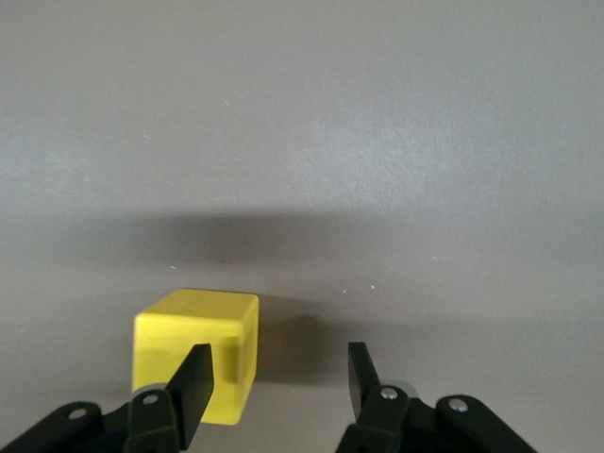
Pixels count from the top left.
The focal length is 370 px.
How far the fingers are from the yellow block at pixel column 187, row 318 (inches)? I'd put it at 1.9 in.
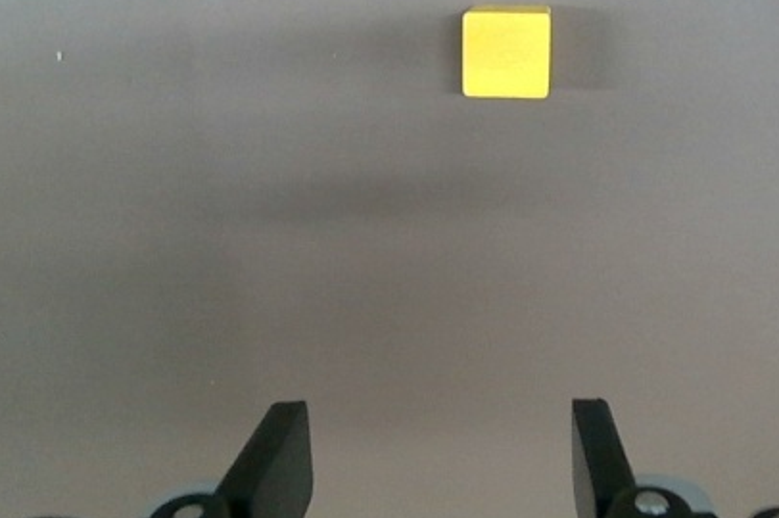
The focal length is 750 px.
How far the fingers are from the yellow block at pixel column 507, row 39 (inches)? I'd put it at 11.6 in.
